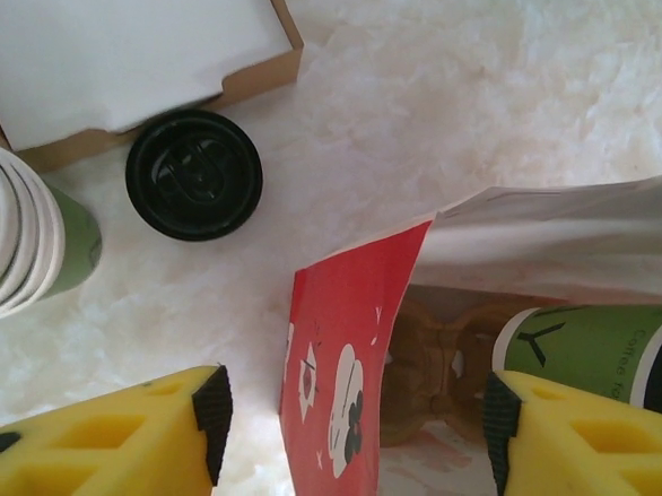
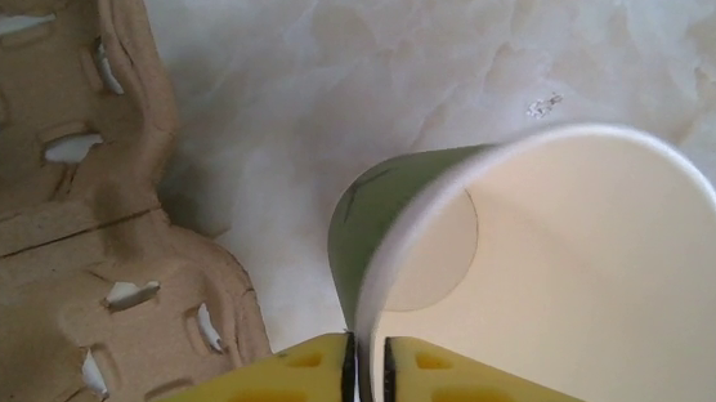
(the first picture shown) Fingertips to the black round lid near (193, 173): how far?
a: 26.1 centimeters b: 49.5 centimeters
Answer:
a
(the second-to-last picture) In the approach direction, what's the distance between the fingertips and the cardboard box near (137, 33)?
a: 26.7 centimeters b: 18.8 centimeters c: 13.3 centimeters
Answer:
a
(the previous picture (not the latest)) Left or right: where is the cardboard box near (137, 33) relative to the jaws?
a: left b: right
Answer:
a
